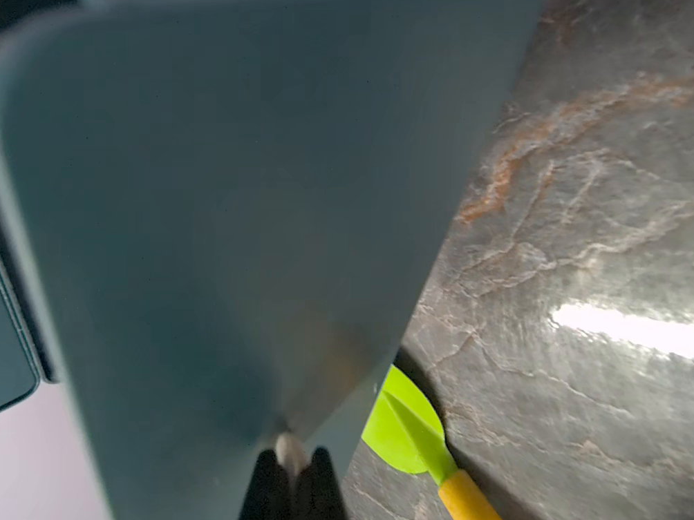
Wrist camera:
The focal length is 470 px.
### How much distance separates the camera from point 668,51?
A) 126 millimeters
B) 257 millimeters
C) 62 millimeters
A)

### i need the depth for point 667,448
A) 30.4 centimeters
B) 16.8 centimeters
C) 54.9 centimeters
B)

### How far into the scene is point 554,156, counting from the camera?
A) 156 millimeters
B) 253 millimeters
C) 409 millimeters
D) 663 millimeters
A)

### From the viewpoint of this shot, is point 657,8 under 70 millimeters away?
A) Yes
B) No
B)

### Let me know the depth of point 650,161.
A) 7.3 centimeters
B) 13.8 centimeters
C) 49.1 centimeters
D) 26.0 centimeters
B)

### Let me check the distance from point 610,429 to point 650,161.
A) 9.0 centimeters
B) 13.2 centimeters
A)

